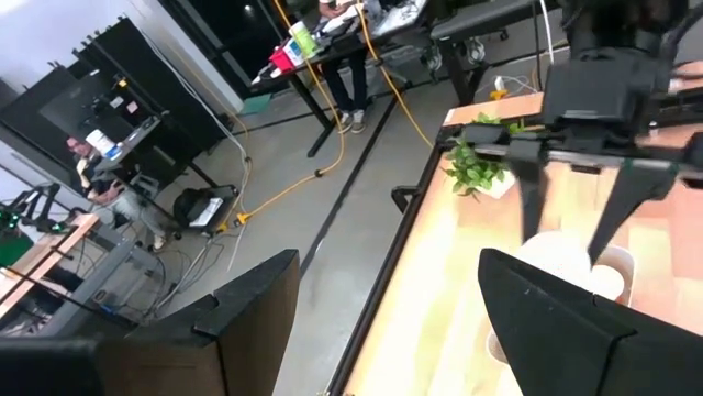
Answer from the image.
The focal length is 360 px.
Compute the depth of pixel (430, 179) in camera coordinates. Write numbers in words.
eighty-five centimetres
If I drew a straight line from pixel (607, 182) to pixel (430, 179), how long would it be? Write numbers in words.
thirty-five centimetres
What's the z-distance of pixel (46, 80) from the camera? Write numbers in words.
three hundred sixty-one centimetres
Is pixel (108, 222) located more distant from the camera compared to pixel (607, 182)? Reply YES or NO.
YES
